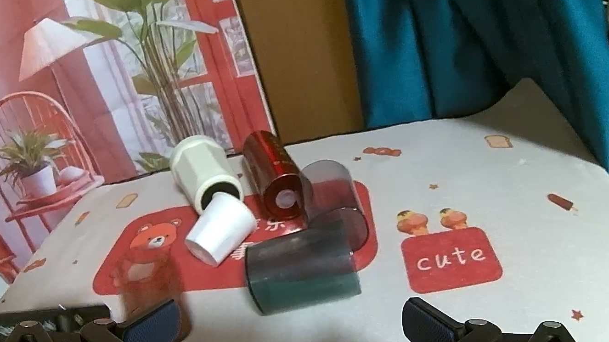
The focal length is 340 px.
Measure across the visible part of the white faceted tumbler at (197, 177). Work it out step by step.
True span: about 7.7 cm
Endpoints: (179, 187), (228, 162)
Apparent span = sqrt((228 - 179)^2 + (187 - 162)^2) = 55 px
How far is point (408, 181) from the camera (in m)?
0.426
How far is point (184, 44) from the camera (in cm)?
68.1
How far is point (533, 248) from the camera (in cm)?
28.3
